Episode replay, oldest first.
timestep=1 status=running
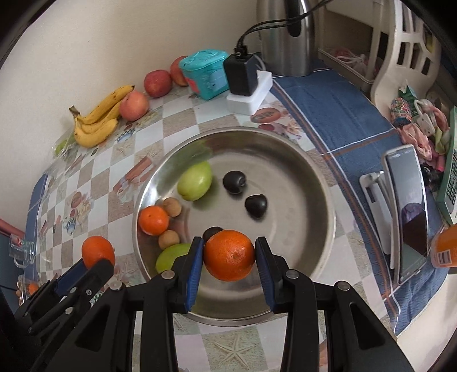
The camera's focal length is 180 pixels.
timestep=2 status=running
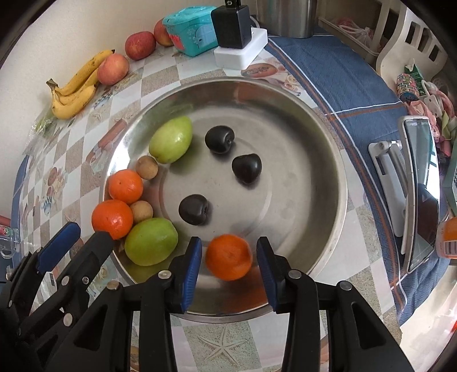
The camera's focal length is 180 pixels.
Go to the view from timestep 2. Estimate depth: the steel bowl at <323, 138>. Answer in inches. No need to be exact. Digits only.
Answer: 5
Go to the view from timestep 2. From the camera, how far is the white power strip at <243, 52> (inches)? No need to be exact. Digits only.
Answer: 7
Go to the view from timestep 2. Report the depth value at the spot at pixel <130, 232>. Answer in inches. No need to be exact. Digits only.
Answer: 5
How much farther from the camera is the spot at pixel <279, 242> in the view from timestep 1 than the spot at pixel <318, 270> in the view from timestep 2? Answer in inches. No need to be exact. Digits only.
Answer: 3
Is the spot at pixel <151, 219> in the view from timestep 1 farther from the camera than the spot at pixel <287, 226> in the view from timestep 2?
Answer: Yes.
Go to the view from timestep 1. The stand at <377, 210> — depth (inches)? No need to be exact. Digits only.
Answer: 6
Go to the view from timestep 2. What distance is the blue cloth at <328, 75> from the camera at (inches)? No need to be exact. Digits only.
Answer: 7
